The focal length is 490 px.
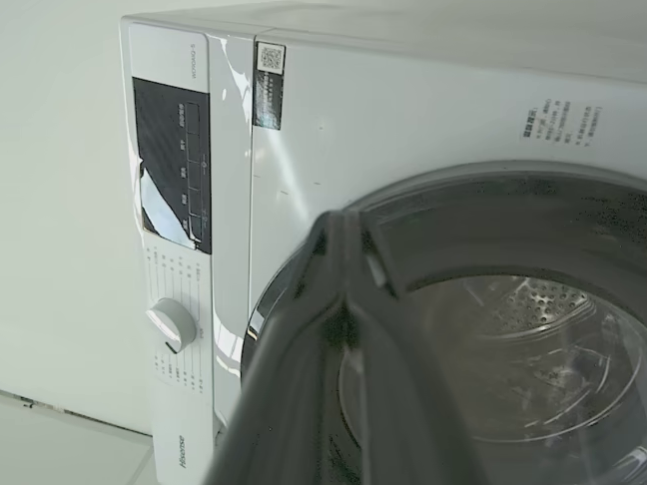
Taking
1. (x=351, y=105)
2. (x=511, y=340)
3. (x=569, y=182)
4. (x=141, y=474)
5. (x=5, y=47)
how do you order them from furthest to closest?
1. (x=141, y=474)
2. (x=5, y=47)
3. (x=511, y=340)
4. (x=351, y=105)
5. (x=569, y=182)

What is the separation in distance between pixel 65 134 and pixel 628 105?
1.128 metres

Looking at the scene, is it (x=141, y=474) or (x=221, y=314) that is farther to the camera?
(x=141, y=474)

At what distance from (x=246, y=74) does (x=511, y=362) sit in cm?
37.6

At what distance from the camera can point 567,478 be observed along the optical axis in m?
0.535

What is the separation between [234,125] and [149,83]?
0.282ft

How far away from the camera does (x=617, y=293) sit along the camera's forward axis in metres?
0.376

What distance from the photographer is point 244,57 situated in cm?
37.5

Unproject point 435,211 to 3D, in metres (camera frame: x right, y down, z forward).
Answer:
(0.080, -0.023, 0.351)

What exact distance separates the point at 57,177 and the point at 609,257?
1140 millimetres

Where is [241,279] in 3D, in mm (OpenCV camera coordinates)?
(-79, 35, 478)

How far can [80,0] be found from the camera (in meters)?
1.056

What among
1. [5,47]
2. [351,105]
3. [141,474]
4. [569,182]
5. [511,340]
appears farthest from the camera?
[141,474]

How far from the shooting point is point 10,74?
110.8cm

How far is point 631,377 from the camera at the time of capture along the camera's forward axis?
47.5 cm

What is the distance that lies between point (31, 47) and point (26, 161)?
0.853 feet

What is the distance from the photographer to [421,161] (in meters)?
0.377

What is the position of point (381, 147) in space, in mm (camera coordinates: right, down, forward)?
(45, -74, 380)

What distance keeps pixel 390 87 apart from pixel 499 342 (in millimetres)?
282

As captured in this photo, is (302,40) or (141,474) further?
(141,474)

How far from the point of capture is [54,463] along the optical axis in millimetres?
1453

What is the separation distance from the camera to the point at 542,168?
0.352 meters
